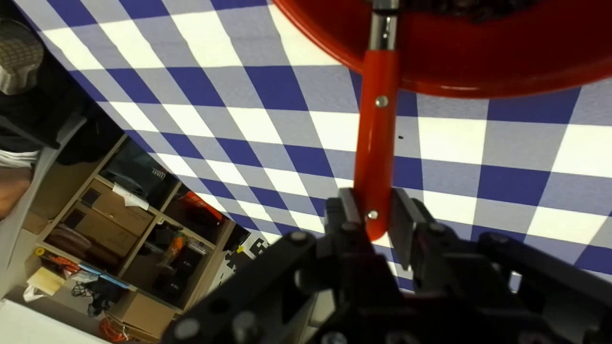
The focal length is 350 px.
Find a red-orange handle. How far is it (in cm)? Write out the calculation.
Location: (377, 129)
Endpoints: (359, 118), (395, 121)
Span in pixels = sqrt((395 - 359)^2 + (121 - 118)^2) = 36 px
True span: about 1.6 cm
Distance from the camera = focal length * true span / span in pixels = 350 * 1.6 / 36 = 15.6 cm
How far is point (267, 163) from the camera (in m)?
0.367
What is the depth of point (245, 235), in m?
1.871
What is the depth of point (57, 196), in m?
1.708
